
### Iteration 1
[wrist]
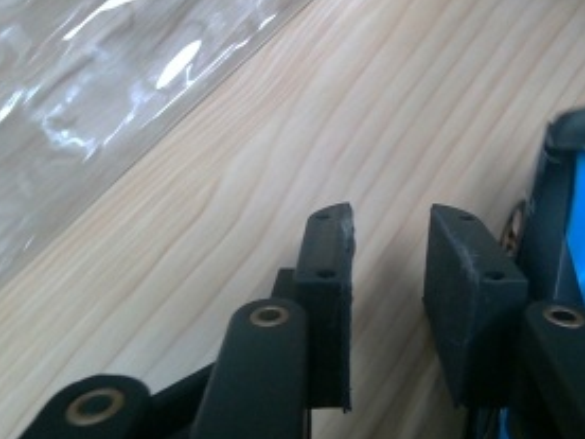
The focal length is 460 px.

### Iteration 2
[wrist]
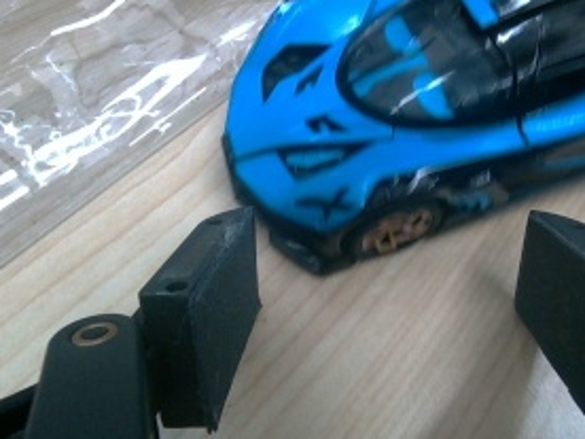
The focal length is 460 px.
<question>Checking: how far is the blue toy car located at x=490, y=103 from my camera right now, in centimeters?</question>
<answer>The camera depth at the blue toy car located at x=490, y=103 is 9.7 centimetres.</answer>
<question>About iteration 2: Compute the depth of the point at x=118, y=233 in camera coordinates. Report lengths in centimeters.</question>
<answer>The camera sees the point at x=118, y=233 at a depth of 12.2 centimetres.</answer>
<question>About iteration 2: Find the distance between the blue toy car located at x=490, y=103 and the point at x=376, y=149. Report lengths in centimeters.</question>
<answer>The distance of the blue toy car located at x=490, y=103 from the point at x=376, y=149 is about 2.7 centimetres.</answer>
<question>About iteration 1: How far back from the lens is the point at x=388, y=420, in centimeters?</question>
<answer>The distance from the camera to the point at x=388, y=420 comes out to 10.2 centimetres.</answer>
